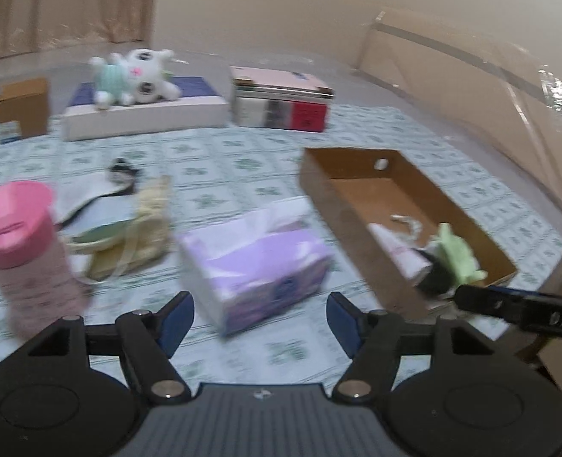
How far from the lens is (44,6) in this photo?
1.190m

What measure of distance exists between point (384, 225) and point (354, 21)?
62.36 inches

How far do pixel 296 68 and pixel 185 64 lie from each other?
51.7 cm

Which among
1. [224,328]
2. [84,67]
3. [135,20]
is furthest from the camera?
[135,20]

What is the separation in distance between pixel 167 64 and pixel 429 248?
0.621 metres

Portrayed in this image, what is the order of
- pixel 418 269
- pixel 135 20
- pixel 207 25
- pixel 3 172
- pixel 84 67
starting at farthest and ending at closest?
pixel 135 20
pixel 207 25
pixel 84 67
pixel 3 172
pixel 418 269

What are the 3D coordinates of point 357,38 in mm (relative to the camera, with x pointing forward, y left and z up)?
(1604, -470, 1111)

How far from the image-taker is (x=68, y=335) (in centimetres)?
7.5

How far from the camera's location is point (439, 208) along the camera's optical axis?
1.639 ft

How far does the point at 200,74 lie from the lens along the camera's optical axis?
3.323 feet

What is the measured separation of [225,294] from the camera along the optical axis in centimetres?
25.9

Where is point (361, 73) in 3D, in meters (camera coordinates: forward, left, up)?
(1.656, -0.477, 0.892)

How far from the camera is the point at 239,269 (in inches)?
10.97

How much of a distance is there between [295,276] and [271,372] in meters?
0.095

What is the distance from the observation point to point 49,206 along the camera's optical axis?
8.04 inches

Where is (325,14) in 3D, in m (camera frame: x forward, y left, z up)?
(1.432, -0.258, 1.148)

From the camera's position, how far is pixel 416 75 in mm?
1400

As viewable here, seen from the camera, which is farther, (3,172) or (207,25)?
(207,25)

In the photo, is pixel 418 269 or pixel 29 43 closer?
pixel 418 269

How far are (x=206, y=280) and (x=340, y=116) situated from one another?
754 millimetres

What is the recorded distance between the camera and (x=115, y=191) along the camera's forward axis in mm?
340

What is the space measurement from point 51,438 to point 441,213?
22.10 inches

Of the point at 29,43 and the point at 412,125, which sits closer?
the point at 412,125
